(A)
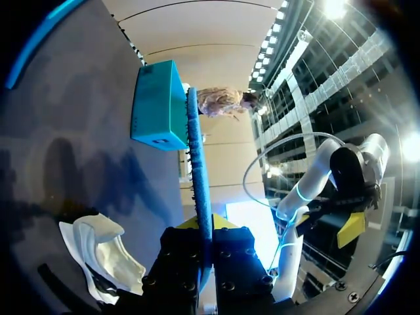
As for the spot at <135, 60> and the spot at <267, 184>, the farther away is the spot at <267, 184>.
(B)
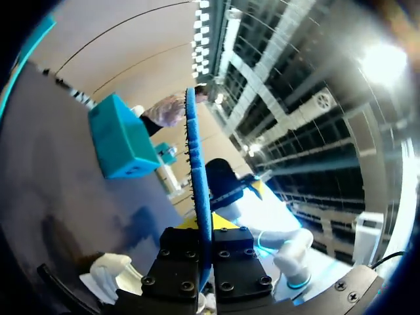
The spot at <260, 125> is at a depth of 556 cm.
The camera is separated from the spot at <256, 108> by 536 cm.
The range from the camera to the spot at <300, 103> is 359 cm.
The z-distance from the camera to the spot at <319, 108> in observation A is 321 cm.
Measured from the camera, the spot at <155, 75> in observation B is 180 cm away.
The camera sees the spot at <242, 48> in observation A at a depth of 147 cm.
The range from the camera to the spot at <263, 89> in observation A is 603 cm.
